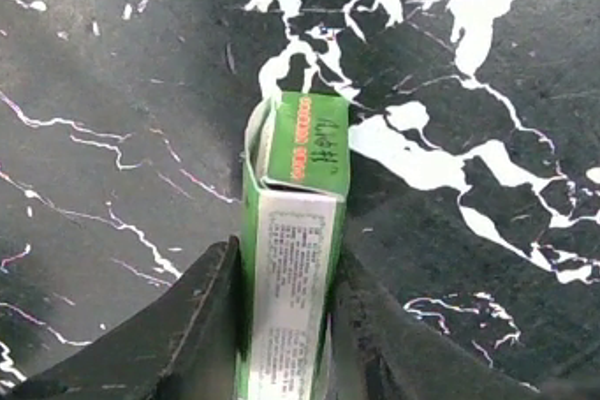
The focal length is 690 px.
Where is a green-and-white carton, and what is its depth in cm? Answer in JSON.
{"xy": [298, 162], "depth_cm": 11.6}
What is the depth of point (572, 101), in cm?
13.7
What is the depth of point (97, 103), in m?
0.146
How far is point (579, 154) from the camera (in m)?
0.144
